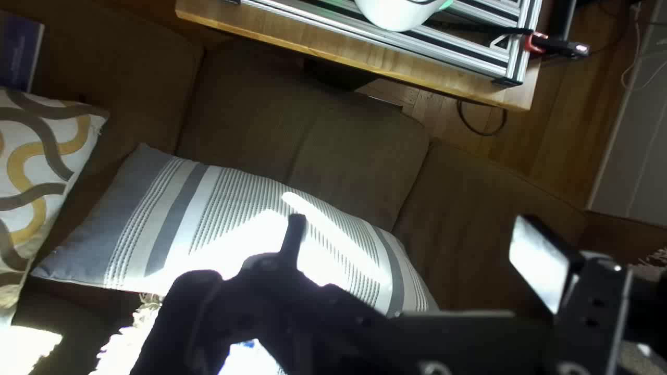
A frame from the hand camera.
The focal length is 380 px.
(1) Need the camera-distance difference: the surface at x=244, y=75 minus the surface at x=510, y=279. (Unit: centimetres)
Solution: -14.9 centimeters.
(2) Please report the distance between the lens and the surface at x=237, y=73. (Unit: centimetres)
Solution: 89.0 centimeters.
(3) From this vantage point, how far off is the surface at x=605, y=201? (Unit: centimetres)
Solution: 182.0 centimeters.
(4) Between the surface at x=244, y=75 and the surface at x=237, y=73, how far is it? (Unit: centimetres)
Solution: 1.6 centimeters.
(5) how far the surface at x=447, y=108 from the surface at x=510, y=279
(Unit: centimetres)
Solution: 89.5 centimeters.
